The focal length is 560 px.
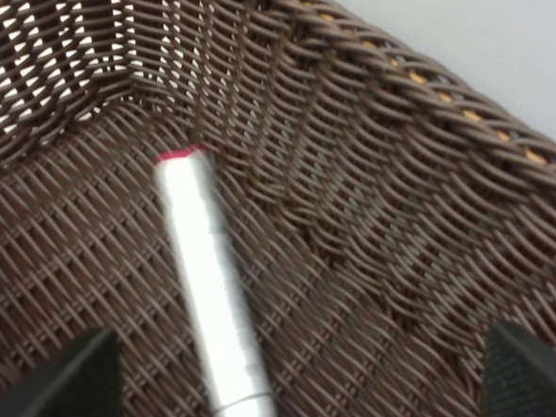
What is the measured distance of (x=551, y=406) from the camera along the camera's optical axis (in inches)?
3.59

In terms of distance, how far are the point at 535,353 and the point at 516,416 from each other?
0.014 metres

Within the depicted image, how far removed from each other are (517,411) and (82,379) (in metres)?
0.078

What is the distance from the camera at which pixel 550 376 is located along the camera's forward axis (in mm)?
92

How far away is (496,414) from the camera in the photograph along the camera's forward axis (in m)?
0.112

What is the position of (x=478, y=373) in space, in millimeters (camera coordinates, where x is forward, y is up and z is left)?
(243, -71, -86)

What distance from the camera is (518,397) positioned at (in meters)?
0.102

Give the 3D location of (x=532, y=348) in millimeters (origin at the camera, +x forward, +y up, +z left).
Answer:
(101, -25, -45)

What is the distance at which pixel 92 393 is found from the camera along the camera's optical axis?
0.342 feet

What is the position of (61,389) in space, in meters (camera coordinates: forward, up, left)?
(0.093, -0.029, 0.035)

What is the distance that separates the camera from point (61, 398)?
3.64 inches

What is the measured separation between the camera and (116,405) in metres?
0.117

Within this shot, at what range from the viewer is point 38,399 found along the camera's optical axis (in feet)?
0.289

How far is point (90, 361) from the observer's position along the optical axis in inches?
4.06
